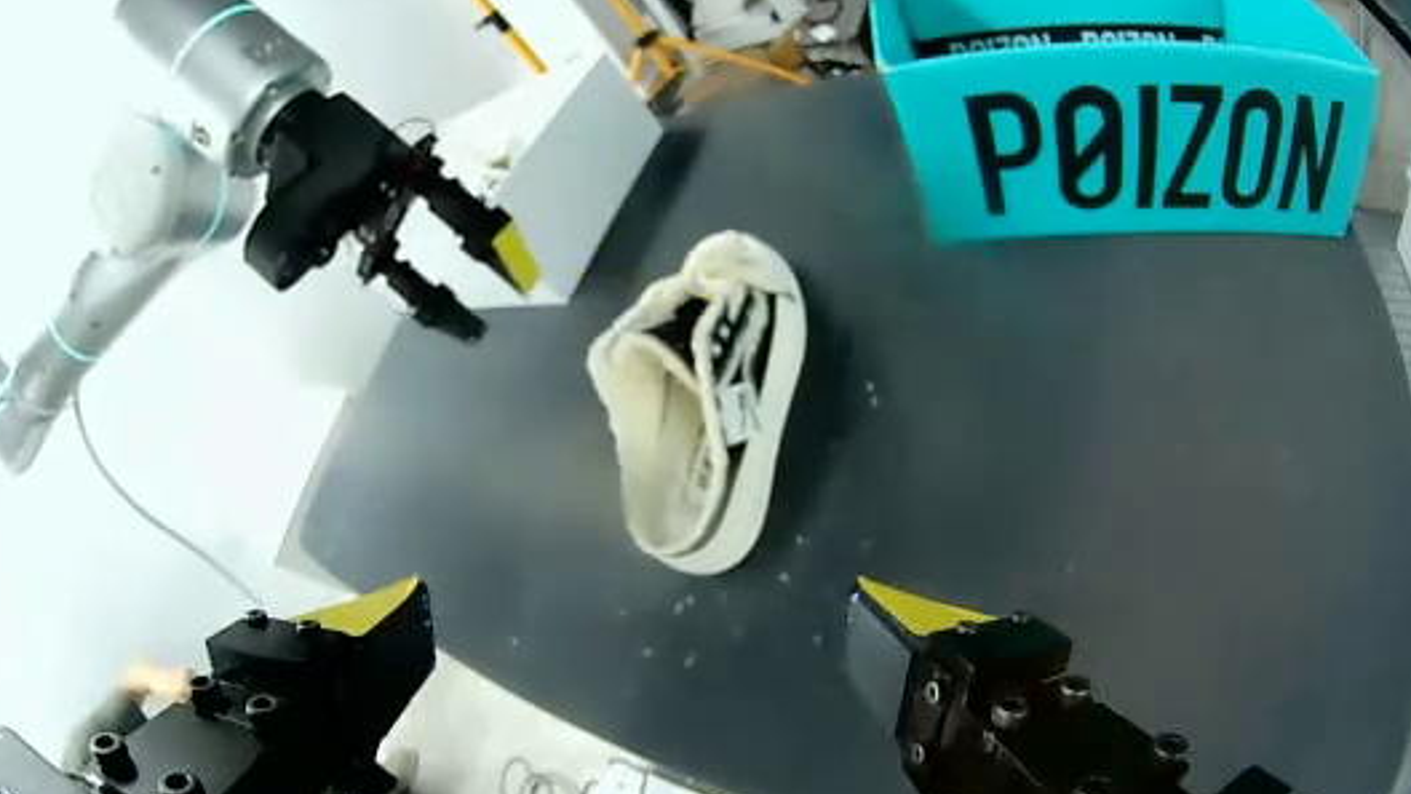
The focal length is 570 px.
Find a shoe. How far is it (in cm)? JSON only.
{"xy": [698, 367], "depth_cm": 33.0}
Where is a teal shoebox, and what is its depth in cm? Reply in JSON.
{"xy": [1043, 12], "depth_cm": 35.1}
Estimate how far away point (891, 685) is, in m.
0.09
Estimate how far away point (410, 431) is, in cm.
65.2
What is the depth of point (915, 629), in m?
0.08
